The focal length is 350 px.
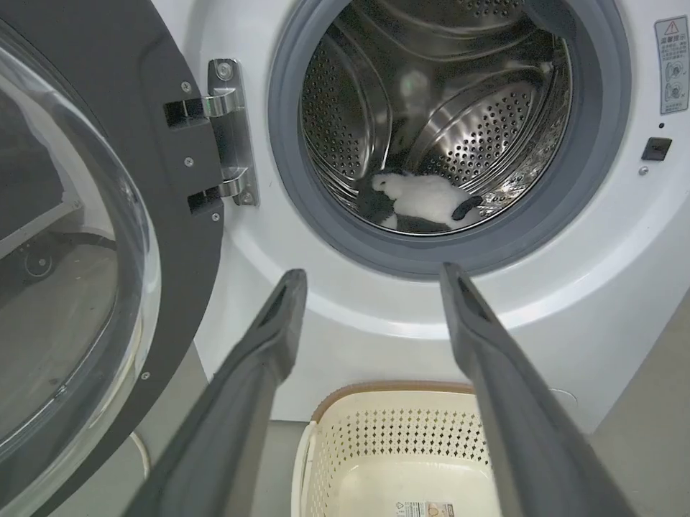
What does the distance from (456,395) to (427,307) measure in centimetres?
14.3

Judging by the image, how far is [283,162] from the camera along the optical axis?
1.265 ft

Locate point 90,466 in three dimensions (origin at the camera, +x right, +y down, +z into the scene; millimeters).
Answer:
(-198, 162, 274)

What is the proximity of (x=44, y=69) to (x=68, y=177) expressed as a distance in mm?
70

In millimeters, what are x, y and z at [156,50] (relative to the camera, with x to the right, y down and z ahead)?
(-141, -156, 275)

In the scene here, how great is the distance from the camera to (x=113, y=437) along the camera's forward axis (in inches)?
11.94

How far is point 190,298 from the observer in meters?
0.359

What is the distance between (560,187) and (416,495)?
0.455m

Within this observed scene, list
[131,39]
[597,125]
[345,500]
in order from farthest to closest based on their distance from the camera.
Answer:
[345,500] > [597,125] > [131,39]

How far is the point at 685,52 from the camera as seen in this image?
28.4cm

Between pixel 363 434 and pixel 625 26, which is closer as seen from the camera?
pixel 625 26

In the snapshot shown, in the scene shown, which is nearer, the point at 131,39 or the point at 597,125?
the point at 131,39

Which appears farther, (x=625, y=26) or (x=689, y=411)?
(x=689, y=411)

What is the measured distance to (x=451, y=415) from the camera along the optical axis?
0.492 meters

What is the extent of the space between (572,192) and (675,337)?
64.1cm

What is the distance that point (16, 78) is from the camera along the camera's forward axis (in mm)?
179

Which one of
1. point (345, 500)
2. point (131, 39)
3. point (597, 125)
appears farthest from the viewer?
point (345, 500)

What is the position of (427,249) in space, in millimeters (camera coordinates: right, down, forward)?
(105, -12, 443)

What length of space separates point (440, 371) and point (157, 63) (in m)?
0.458

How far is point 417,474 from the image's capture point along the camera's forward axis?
0.502 m

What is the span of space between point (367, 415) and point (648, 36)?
0.527 metres

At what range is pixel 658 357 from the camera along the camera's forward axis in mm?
655

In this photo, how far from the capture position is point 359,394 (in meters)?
0.478
